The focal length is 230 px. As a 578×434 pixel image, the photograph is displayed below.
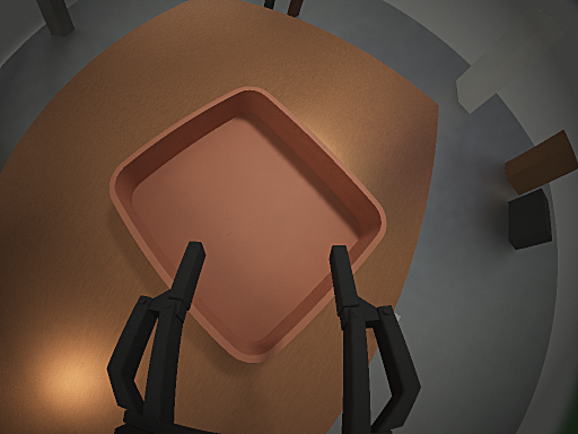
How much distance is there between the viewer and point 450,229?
118.0cm

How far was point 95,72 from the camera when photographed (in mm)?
273

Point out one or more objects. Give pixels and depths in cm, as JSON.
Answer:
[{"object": "bin", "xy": [247, 217], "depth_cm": 26.7}]

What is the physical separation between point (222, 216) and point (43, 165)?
0.35 m

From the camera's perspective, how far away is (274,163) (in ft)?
0.96

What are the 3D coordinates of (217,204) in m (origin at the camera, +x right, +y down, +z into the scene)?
(-0.086, -0.016, 0.263)

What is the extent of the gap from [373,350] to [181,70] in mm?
538

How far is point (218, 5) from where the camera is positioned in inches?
15.56

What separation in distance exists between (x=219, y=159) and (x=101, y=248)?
197 millimetres

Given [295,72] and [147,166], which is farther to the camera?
[295,72]

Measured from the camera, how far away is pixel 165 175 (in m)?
0.26

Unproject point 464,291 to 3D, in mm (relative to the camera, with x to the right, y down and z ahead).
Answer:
(1128, 475, 1094)

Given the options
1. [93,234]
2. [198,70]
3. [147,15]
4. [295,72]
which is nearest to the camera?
[93,234]

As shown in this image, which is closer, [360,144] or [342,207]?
[342,207]

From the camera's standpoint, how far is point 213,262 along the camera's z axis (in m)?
0.24

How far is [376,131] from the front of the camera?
358 millimetres

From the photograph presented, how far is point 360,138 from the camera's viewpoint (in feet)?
1.13

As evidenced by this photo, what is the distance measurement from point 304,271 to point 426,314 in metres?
1.13
